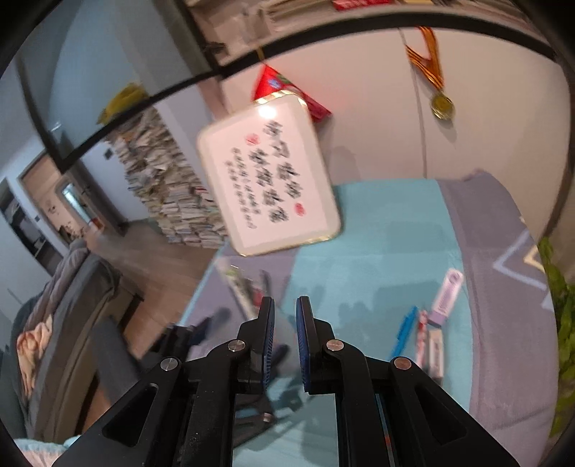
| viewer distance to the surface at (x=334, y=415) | 0.176 m |
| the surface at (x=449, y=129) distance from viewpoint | 0.378 m |
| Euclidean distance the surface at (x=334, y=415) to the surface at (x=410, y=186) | 0.389 m |
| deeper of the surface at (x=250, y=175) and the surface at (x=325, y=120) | the surface at (x=325, y=120) |
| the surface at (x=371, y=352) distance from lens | 0.211 m |
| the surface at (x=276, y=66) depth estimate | 0.421 m |
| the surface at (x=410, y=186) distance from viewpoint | 0.362 m |
